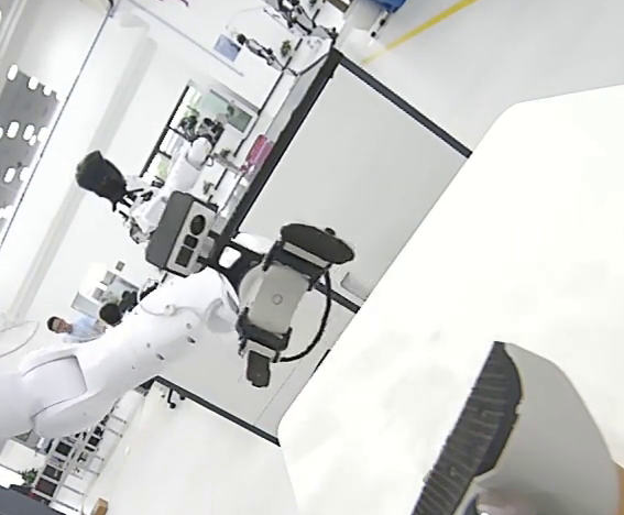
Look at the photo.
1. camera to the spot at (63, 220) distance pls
5.299m
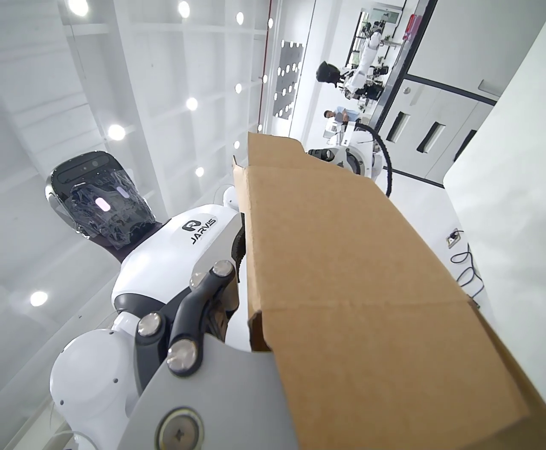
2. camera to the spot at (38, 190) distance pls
2.316m
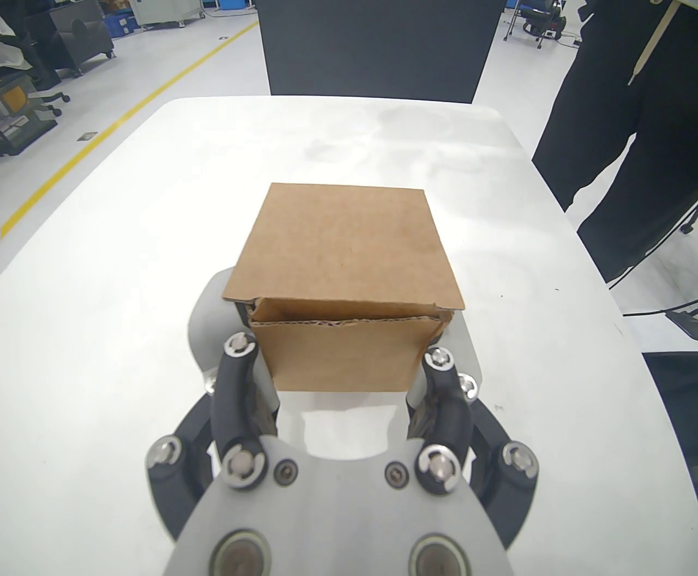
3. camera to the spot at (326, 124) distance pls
0.392m
